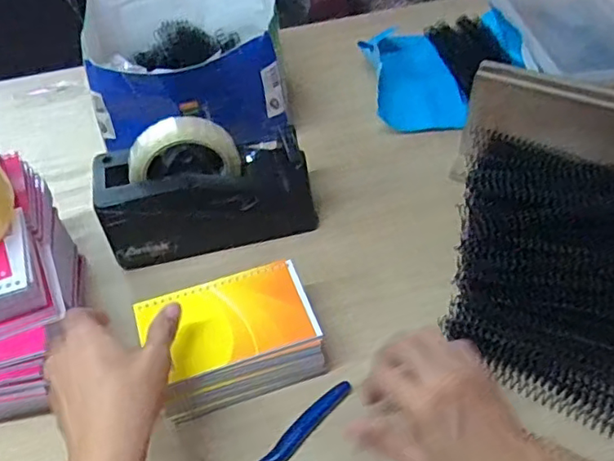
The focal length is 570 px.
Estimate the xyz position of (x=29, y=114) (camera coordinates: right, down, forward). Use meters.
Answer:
(-0.400, -0.168, 0.813)

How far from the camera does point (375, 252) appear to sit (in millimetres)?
605

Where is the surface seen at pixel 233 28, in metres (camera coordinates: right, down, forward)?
(-0.102, -0.281, 0.792)

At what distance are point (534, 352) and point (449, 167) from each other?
26.0 cm

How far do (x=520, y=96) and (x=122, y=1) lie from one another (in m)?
0.51

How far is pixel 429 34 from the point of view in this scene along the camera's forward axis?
0.88 m

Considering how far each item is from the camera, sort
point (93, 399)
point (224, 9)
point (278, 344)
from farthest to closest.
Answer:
point (224, 9)
point (278, 344)
point (93, 399)

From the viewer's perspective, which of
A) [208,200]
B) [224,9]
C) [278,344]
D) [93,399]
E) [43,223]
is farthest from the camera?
[224,9]

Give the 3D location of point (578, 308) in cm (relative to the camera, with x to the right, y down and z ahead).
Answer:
(23.4, 6.7, 50.0)

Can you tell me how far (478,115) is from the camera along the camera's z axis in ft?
2.06

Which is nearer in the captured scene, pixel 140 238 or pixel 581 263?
pixel 581 263

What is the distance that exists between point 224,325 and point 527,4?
777mm

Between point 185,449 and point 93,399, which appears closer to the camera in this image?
point 93,399

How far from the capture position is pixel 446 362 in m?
0.41

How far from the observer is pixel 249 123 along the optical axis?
67.6 centimetres

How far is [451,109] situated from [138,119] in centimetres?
39.1

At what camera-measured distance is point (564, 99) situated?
59.7cm

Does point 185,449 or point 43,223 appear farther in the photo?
point 43,223

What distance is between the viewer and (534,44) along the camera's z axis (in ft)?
2.44

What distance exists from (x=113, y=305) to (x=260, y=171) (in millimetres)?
201

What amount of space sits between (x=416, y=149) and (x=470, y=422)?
1.382ft

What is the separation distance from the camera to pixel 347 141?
0.76 metres

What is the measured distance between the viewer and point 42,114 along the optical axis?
0.82 m
